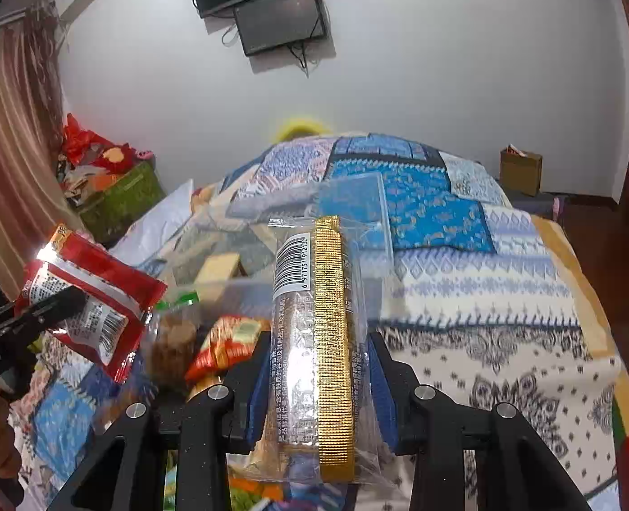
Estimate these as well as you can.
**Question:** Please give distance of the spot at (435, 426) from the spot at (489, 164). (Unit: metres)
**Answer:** The vector from the spot at (435, 426) to the spot at (489, 164) has a length of 1.593 metres.

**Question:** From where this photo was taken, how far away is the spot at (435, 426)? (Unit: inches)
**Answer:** The distance between the lens and the spot at (435, 426) is 2.3 inches.

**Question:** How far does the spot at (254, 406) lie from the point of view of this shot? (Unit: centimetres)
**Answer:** Seen from the camera, the spot at (254, 406) lies at a depth of 7.1 centimetres.

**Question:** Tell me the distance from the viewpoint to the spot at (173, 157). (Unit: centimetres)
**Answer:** Measured from the camera, the spot at (173, 157) is 151.2 centimetres away.

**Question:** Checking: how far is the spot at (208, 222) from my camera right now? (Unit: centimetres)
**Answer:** The estimated depth of the spot at (208, 222) from the camera is 48.9 centimetres.

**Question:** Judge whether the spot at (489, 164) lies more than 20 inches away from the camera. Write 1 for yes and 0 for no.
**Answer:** 1

